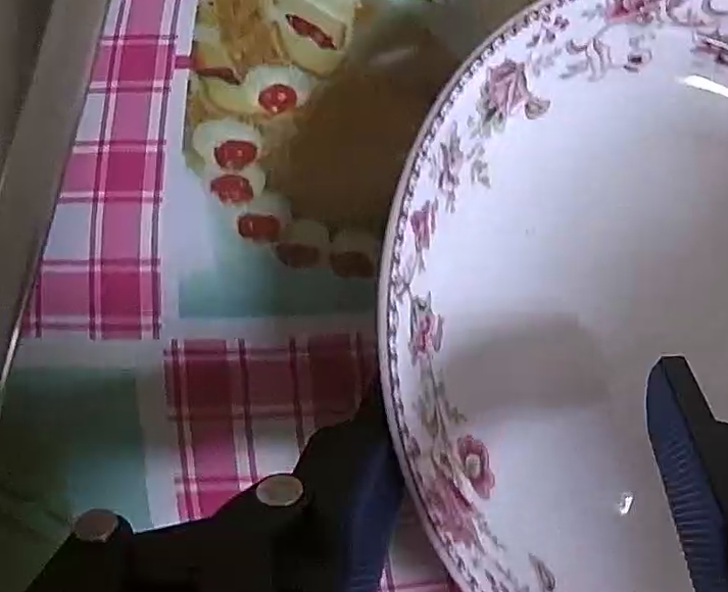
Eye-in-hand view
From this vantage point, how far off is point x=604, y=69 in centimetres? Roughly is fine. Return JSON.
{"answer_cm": 14}
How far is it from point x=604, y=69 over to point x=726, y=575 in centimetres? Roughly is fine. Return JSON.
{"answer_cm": 12}
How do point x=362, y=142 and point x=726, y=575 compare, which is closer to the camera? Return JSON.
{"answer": "point x=726, y=575"}
